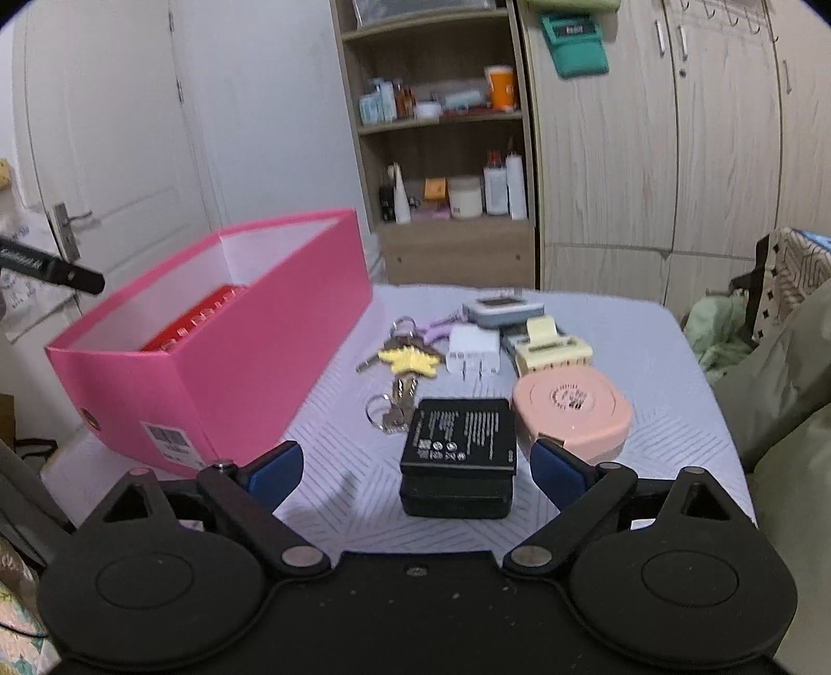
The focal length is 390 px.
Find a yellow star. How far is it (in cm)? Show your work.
Position in the image: (408, 359)
Endpoints: (379, 358), (438, 363)
Apparent size = √((438 − 379)² + (363 − 358)²) = 59 px
True size ≈ 5.0 cm
Depth = focal length × true size / apparent size = 390 × 5.0 / 59 = 33.1 cm
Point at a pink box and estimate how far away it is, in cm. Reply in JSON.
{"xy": [223, 394], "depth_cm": 20.9}
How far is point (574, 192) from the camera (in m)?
0.883
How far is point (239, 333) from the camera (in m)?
0.220
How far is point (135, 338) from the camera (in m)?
0.318
